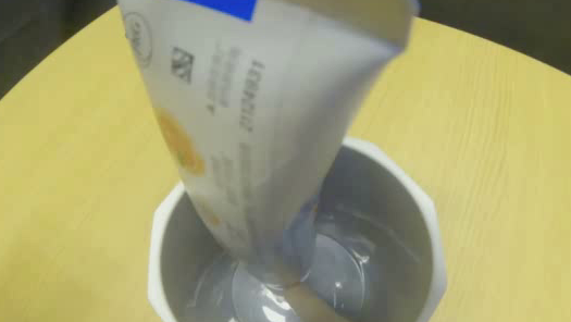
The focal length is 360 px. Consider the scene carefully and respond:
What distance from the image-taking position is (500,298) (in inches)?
6.74

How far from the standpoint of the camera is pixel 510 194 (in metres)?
0.213

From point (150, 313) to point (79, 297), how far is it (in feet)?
0.198

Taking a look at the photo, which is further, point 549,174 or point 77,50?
point 77,50

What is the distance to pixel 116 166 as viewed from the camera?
25.7cm

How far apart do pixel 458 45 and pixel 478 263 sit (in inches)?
10.25

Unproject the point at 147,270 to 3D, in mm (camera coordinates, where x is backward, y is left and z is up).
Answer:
(-205, 91, -78)

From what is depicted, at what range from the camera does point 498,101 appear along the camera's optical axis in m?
0.268

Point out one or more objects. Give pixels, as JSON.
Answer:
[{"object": "toothpaste tube", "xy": [257, 106]}, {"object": "white cup", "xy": [300, 269]}]

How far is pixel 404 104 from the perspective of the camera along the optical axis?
0.270 meters

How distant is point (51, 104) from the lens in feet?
1.054

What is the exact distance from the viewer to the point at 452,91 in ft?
0.908

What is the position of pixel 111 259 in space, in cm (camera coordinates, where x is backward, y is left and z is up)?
(-21.1, 12.2, -7.2)

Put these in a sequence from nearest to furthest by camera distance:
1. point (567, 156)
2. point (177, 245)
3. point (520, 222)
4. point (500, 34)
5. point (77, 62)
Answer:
point (177, 245), point (520, 222), point (567, 156), point (77, 62), point (500, 34)

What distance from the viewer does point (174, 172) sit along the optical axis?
0.248m

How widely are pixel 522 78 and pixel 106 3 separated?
69.1 cm

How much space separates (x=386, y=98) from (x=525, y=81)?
0.162 meters

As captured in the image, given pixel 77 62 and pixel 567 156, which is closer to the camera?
pixel 567 156
